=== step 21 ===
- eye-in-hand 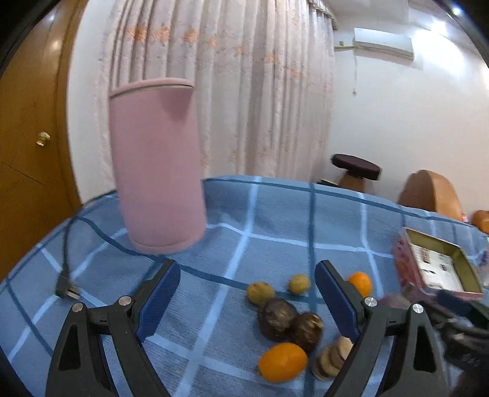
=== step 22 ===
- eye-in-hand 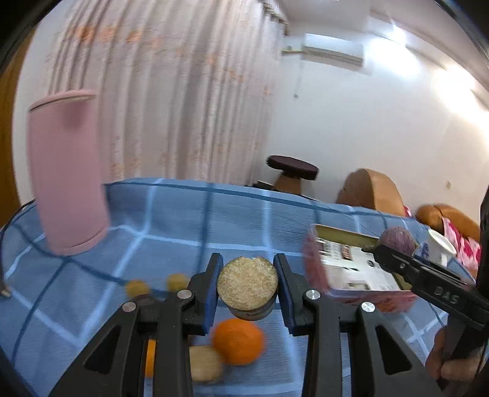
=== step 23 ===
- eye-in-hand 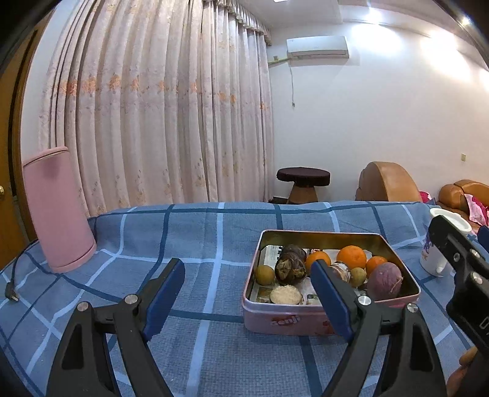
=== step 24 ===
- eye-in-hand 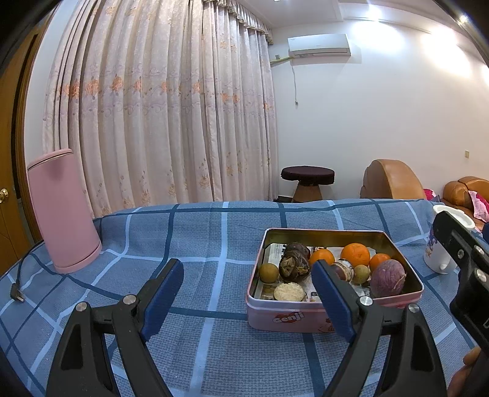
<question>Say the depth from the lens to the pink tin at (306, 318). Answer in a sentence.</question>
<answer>Its depth is about 15.0 centimeters.</answer>
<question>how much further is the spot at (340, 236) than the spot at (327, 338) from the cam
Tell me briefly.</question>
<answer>12.3 centimeters more distance.</answer>
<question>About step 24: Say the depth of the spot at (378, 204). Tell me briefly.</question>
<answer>Around 32.6 centimeters.</answer>
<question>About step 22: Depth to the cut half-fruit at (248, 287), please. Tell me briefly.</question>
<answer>About 9.0 centimeters.</answer>
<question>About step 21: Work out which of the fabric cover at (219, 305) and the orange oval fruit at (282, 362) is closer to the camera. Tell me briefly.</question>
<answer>Going with the orange oval fruit.</answer>
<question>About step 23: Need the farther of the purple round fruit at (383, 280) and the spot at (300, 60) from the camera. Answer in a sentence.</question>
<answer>The more distant is the spot at (300, 60).</answer>
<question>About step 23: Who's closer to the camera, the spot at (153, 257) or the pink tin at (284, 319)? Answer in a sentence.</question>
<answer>That's the pink tin at (284, 319).</answer>
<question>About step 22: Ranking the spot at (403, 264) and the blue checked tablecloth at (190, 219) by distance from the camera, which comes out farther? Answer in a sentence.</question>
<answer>I think the blue checked tablecloth at (190, 219).</answer>
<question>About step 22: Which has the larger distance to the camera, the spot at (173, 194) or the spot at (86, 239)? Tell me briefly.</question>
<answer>the spot at (173, 194)</answer>
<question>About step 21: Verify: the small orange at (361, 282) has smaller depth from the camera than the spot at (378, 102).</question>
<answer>Yes</answer>
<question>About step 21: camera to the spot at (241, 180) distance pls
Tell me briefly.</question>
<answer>Maybe 35.0 centimeters.</answer>
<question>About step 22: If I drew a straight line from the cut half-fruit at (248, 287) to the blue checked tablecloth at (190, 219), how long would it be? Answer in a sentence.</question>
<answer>I'd say 23.6 centimeters.</answer>
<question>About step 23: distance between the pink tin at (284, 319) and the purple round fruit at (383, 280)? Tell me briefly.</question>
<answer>Just about 12.3 centimeters.</answer>
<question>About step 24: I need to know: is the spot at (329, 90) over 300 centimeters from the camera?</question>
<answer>No</answer>
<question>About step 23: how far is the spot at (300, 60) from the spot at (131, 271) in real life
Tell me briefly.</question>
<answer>Just about 280.8 centimeters.</answer>
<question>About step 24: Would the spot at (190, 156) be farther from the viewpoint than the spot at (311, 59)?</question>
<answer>No</answer>
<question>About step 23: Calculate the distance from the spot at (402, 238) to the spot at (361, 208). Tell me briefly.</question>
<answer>Roughly 11.4 centimeters in a straight line.</answer>
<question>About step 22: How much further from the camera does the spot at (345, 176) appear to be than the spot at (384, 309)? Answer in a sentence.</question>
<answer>Depth difference is 210.2 centimeters.</answer>
